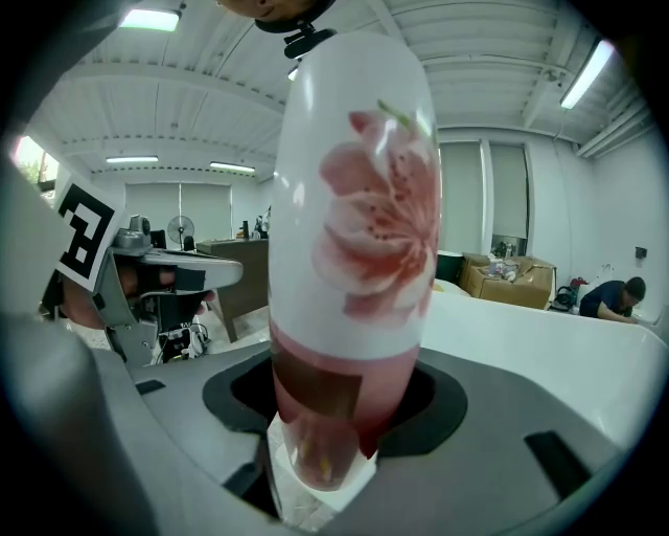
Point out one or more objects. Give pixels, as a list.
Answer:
- bottle (350, 242)

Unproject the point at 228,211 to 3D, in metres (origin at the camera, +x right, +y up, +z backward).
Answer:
(-3.603, 1.808, -4.549)

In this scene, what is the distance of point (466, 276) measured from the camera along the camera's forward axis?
1.616 metres

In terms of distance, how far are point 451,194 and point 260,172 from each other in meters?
5.223

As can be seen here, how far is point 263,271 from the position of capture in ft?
3.808

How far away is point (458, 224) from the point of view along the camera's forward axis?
221.4cm

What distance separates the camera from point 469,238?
7.031ft

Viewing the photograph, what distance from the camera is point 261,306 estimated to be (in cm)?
117.3

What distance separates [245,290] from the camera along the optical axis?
105.5cm

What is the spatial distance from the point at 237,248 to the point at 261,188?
5.033 meters

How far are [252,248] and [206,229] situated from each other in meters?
4.768

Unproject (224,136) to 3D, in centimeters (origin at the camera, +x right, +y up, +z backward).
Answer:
(-219.8, 254.9, -218.8)

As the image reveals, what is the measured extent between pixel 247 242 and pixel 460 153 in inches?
132.08

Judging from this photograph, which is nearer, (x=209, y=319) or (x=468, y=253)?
(x=209, y=319)

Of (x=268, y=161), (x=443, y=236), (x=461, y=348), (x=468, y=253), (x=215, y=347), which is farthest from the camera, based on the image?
(x=268, y=161)

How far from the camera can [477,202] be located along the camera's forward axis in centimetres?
195.6

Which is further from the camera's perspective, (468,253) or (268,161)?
(268,161)

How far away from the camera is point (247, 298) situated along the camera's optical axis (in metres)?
1.074
